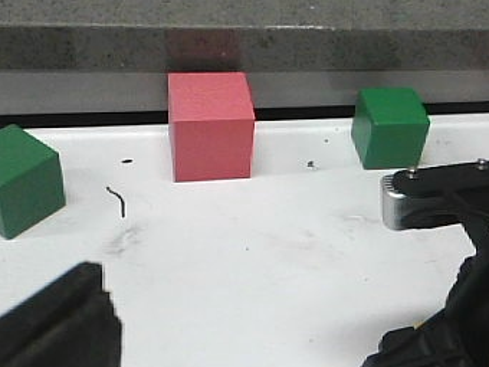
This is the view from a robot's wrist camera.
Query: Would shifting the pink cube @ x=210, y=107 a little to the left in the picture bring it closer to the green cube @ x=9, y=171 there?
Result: yes
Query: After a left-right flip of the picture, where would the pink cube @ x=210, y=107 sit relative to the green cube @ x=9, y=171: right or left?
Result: left
